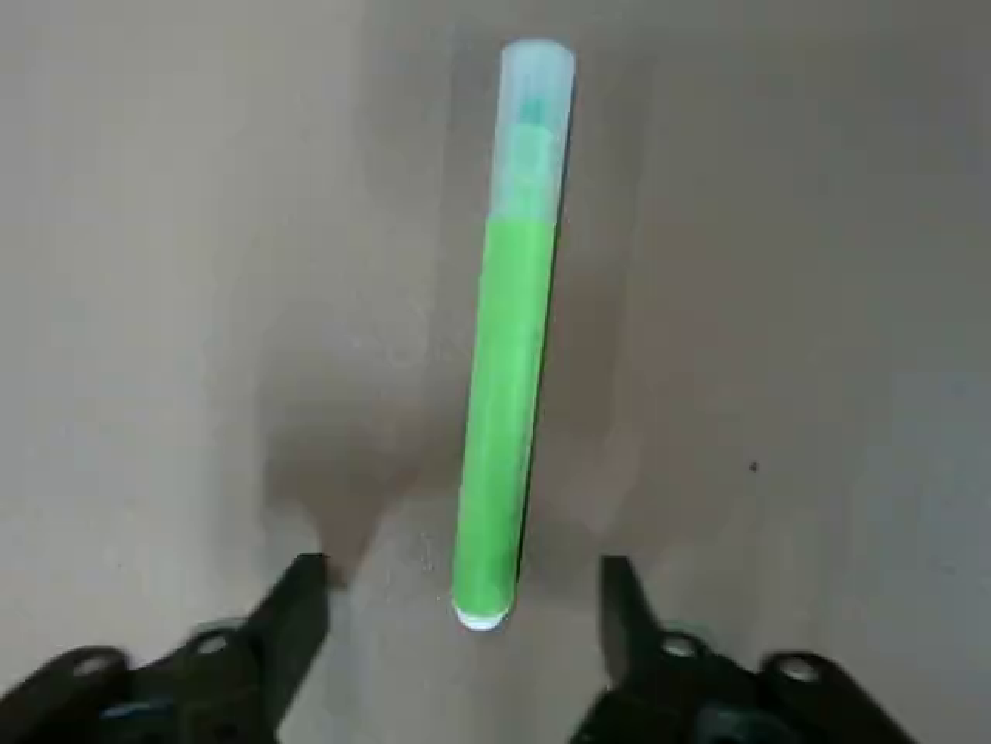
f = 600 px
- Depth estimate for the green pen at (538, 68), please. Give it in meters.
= 0.125
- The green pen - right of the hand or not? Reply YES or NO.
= YES
